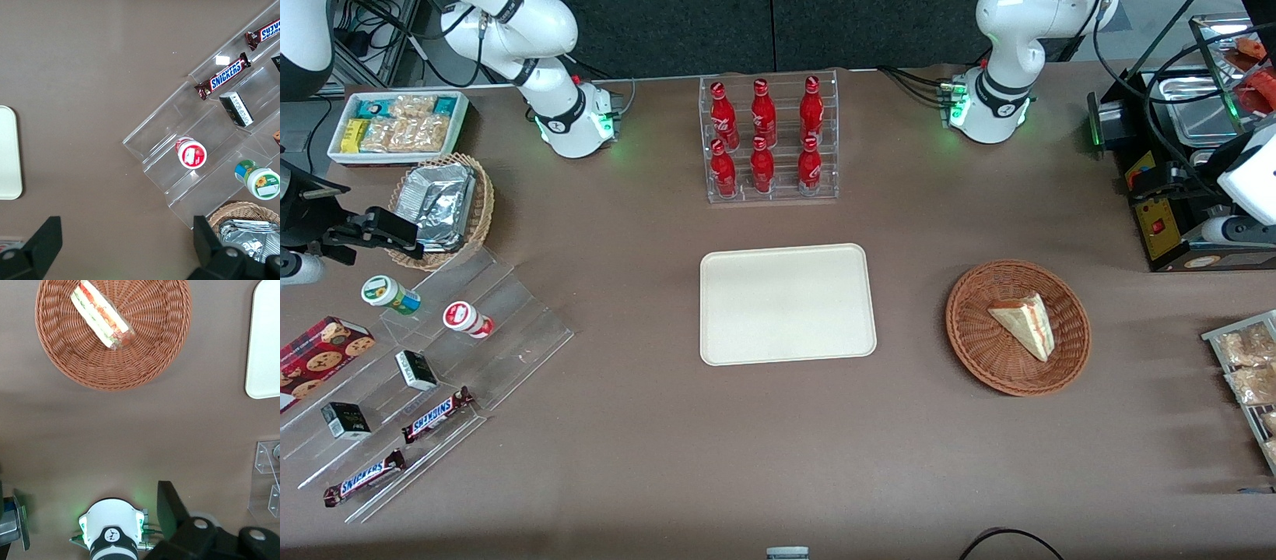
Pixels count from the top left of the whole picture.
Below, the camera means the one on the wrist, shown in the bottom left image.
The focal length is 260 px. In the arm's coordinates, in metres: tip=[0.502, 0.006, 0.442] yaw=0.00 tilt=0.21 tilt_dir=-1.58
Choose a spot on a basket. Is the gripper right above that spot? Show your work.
Basket: at (154, 336)
Where the gripper would land: (94, 350)
Error right in the picture ≈ 0.125 m
Error up in the picture ≈ 0.028 m
Picture right, in the arm's axes = (cos(yaw), sin(yaw)) = (cos(0.00), sin(0.00)) = (1.000, 0.000)
Picture up, in the arm's axes = (-sin(yaw), cos(yaw)) = (0.000, 1.000)
Move = error right · picture right + error up · picture up = 0.125 · (1.000, 0.000) + 0.028 · (0.000, 1.000) = (0.125, 0.028) m
Goal = tip + move = (0.502, 0.006) + (0.125, 0.028) = (0.627, 0.034) m
Distance to move = √(0.125² + 0.028²) = 0.128 m
Lined up (within 0.02 m)? 0.128 ≥ 0.02, so no
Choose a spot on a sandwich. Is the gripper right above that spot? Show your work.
Sandwich: at (101, 311)
Where the gripper would land: (94, 350)
Error right in the picture ≈ 0.015 m
Error up in the picture ≈ 0.083 m
Picture right, in the arm's axes = (cos(yaw), sin(yaw)) = (cos(0.00), sin(0.00)) = (1.000, 0.000)
Picture up, in the arm's axes = (-sin(yaw), cos(yaw)) = (0.000, 1.000)
Move = error right · picture right + error up · picture up = 0.015 · (1.000, 0.000) + 0.083 · (0.000, 1.000) = (0.015, 0.083) m
Goal = tip + move = (0.502, 0.006) + (0.015, 0.083) = (0.517, 0.089) m
Distance to move = √(0.015² + 0.083²) = 0.084 m
Lined up (within 0.02 m)? 0.084 ≥ 0.02, so no
